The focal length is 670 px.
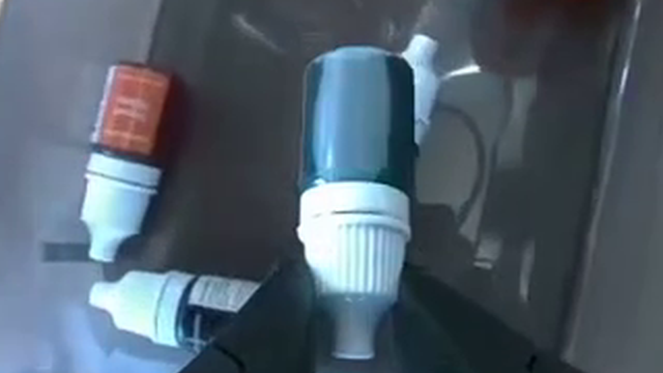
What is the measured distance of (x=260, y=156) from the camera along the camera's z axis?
0.576 ft

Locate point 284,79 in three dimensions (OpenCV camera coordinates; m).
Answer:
(-0.013, -0.028, 0.177)

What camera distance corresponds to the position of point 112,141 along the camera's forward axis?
0.527 ft

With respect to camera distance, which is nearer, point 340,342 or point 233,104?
point 340,342

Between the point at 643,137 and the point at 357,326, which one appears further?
the point at 643,137

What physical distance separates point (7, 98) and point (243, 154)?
71 mm

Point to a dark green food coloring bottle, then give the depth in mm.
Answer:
(361,133), 105 mm

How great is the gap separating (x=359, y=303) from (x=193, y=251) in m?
0.086

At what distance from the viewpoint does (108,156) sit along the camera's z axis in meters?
0.162

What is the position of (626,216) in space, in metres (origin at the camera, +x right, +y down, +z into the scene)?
(0.072, 0.007, 0.166)

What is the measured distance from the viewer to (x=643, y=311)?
0.163 meters

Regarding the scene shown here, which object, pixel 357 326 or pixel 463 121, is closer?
pixel 357 326

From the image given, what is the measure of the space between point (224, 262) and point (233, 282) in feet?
0.043

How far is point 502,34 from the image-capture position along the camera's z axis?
173mm

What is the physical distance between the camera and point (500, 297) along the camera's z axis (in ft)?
0.546

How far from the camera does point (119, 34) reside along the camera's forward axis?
184 millimetres

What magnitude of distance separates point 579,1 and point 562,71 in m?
0.019

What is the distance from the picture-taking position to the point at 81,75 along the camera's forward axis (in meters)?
0.184
